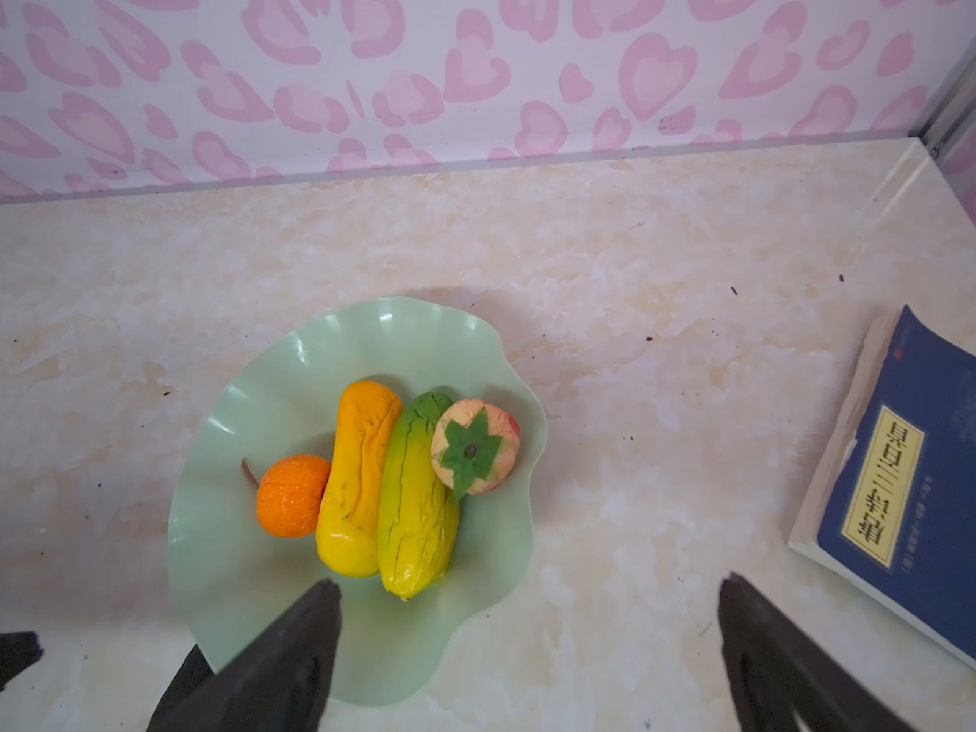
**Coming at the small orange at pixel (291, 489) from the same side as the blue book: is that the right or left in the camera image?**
right

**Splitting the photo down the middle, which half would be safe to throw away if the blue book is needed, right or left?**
left

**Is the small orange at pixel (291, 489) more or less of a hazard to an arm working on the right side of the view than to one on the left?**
less

